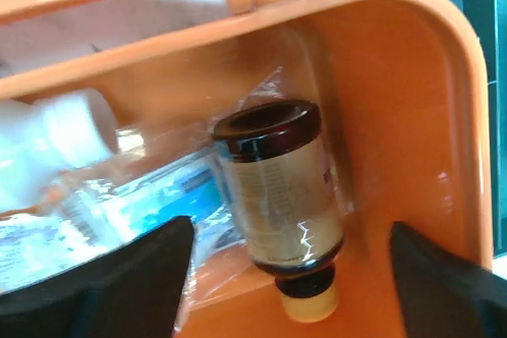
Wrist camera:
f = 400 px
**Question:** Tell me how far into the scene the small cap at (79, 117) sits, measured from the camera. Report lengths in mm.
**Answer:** 142 millimetres

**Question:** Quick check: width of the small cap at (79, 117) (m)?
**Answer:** 0.026 metres

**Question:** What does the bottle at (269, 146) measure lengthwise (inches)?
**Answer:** 4.1 inches

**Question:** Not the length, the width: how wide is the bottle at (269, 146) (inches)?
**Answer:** 1.7 inches

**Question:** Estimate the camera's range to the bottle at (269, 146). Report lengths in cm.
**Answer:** 15.0 centimetres

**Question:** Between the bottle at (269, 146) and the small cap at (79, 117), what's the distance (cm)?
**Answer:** 6.8 centimetres

